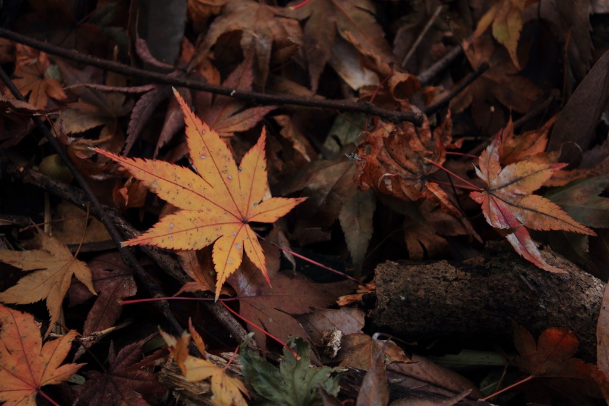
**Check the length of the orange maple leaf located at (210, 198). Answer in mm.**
77

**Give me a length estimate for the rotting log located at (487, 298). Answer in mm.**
85

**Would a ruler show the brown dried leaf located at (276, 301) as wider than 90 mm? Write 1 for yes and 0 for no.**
0

